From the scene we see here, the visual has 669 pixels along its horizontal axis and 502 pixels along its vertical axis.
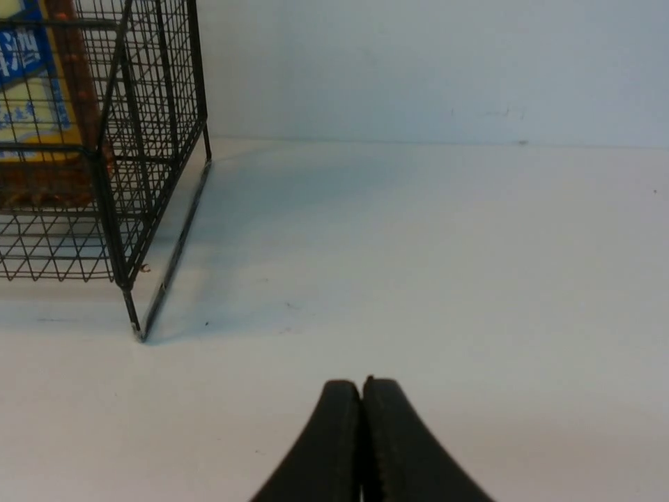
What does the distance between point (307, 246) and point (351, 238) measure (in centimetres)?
3.4

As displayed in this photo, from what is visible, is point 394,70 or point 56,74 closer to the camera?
point 56,74

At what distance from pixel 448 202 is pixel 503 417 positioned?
21.9 centimetres

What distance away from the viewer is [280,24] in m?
0.543

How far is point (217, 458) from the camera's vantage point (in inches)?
12.08

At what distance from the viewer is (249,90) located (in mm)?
578

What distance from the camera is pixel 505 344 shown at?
1.228ft

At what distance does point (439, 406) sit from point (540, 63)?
13.82 inches

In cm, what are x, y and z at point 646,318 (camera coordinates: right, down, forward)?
(19.6, 4.3, 39.6)

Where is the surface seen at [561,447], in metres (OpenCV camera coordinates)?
(0.114, 0.099, 0.315)

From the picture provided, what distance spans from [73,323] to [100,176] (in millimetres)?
114

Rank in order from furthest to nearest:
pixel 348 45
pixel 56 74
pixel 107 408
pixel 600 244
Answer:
pixel 348 45, pixel 600 244, pixel 56 74, pixel 107 408

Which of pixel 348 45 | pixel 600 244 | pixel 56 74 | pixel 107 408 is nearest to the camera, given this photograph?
pixel 107 408

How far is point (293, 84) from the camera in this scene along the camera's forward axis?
1.878 ft

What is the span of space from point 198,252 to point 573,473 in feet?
0.907

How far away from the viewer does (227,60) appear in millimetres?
562

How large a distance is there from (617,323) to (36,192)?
37.5 cm

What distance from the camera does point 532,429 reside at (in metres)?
0.324

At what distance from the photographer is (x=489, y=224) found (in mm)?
483

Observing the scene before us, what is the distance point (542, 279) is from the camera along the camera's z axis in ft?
1.401

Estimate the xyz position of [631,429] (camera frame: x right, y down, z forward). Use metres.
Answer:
(0.153, 0.092, 0.325)

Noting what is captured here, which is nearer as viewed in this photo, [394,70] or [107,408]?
[107,408]
